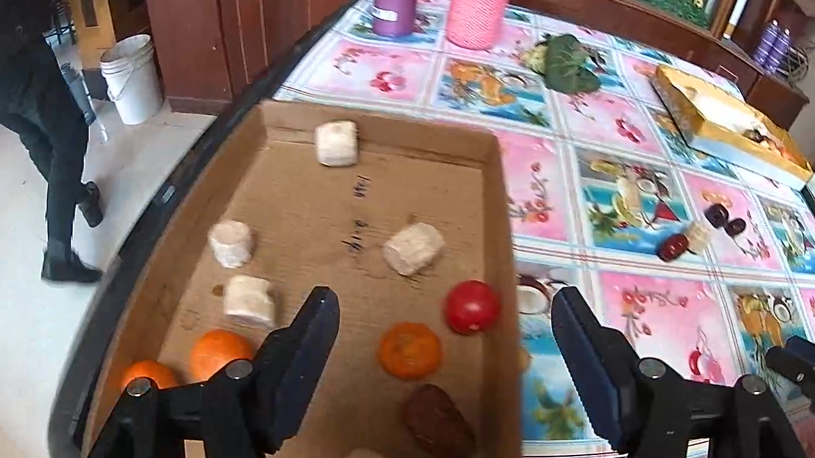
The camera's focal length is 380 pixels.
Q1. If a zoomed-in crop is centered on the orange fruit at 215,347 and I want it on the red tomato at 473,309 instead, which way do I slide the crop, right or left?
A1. right

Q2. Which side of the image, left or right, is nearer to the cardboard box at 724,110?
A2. right

